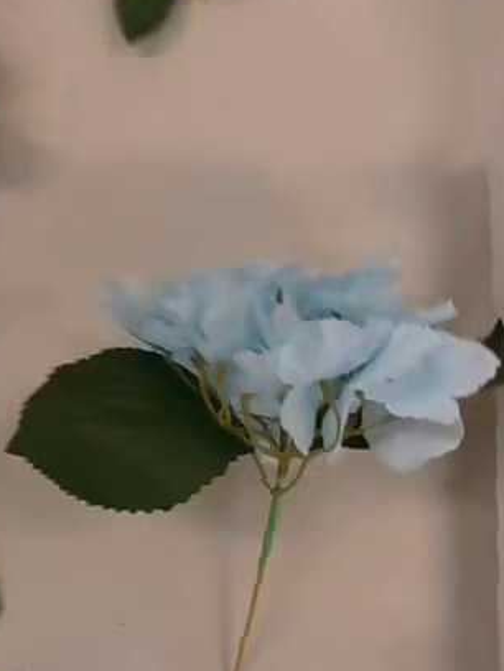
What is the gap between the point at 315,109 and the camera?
0.33 metres

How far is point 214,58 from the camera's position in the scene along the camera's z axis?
323 mm

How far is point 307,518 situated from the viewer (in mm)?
340

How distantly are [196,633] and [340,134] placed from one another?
0.898 feet

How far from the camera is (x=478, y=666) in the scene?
0.35 m

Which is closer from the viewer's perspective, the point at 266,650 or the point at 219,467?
the point at 219,467

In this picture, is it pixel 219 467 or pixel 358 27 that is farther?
pixel 358 27

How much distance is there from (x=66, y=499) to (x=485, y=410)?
22.5 centimetres

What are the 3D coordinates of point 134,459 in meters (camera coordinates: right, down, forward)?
(-0.046, 0.049, 0.250)

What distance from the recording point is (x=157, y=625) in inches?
13.51

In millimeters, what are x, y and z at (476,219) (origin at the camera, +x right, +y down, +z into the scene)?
(112, -58, 331)

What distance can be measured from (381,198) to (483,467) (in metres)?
0.15

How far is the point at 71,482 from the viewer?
0.838 feet

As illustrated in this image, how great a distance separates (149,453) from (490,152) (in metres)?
0.22

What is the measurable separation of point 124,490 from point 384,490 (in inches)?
5.99

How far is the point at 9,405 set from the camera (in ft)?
1.09

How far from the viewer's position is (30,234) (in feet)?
1.07

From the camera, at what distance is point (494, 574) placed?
0.34m

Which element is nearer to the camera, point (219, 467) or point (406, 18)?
point (219, 467)

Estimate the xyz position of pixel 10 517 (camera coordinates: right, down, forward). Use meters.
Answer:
(-0.129, 0.098, 0.337)
